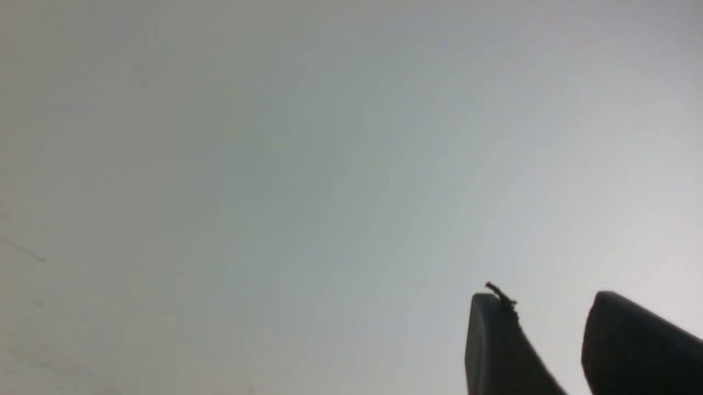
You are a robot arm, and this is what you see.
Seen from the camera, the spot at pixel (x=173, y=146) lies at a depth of 35.8 centimetres.
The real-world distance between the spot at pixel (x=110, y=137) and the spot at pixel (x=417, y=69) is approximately 22.5 centimetres.
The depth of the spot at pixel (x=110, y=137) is 35.2 centimetres.
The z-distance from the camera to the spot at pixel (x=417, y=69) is 36.4 centimetres.
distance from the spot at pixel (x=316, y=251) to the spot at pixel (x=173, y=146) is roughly 13.0 centimetres
